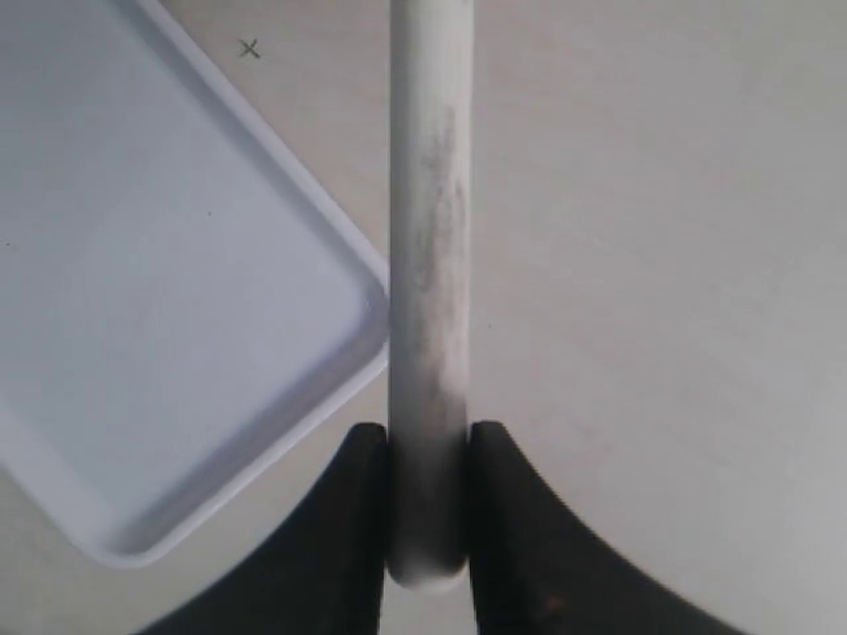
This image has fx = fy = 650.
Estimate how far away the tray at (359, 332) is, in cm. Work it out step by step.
Physical size ≈ 19.9 cm
Opposite edges: (193, 42), (193, 525)
Size in the image = 525 - 42 = 483 px
Depth = focal length · physical size / size in the image = 650 · 19.9 / 483 = 26.8 cm
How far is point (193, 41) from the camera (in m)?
0.249
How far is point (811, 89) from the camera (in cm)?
22.8
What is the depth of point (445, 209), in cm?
10.3
